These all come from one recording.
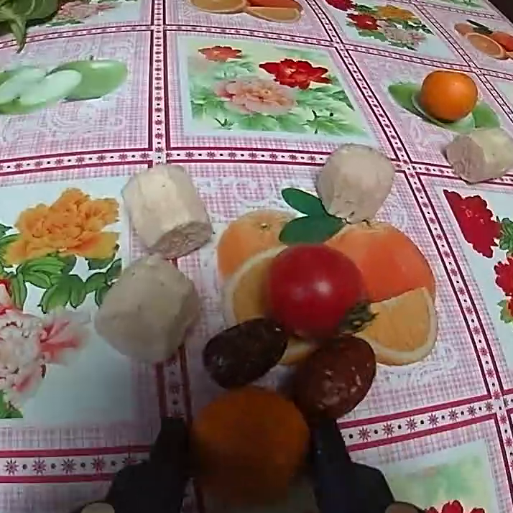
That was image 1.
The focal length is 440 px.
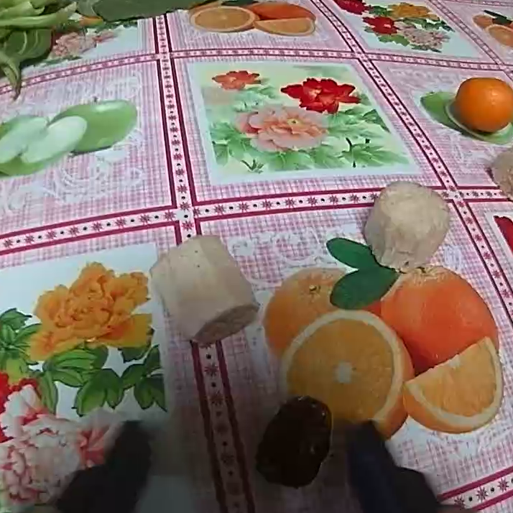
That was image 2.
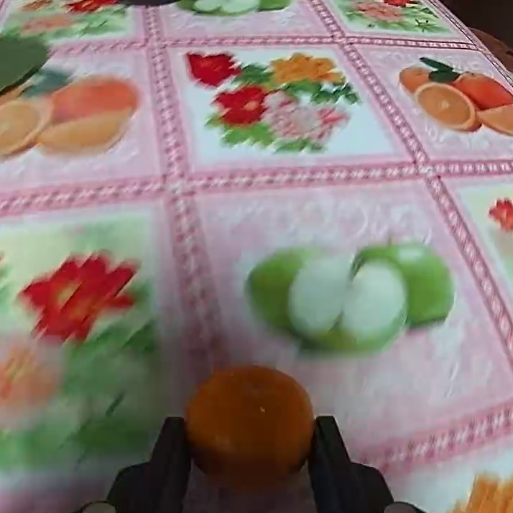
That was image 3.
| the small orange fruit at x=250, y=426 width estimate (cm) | 3.2 |
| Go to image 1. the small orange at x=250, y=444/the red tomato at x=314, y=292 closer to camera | small orange |
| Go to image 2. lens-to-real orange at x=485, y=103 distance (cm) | 18.8 |
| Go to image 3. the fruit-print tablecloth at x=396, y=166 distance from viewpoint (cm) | 19.8 |
